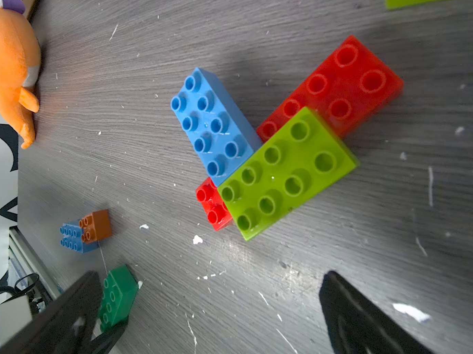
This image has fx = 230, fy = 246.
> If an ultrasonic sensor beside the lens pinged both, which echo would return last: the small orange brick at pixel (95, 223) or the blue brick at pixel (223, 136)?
The small orange brick.
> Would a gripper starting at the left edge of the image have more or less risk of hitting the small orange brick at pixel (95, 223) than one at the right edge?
More.
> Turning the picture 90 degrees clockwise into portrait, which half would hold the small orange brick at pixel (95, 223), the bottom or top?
Top.
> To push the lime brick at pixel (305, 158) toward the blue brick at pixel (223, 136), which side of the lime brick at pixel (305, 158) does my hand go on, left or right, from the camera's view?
Right.
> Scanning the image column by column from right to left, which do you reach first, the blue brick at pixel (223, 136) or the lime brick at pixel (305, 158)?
The lime brick.
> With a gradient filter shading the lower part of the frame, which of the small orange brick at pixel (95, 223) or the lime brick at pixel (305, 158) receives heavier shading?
The small orange brick.
